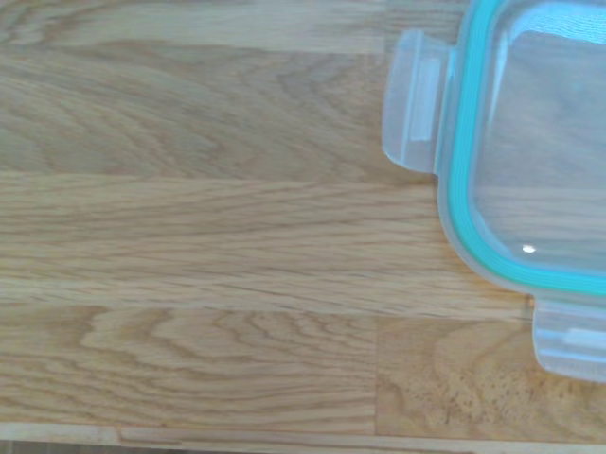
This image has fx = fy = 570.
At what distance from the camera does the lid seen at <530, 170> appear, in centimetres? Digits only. 21.6
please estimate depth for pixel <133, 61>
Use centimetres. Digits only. 22.3
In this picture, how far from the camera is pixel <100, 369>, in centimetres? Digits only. 21.6
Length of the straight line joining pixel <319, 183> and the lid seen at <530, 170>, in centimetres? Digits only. 8.0
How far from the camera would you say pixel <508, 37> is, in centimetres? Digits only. 21.9
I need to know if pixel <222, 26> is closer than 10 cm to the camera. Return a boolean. False
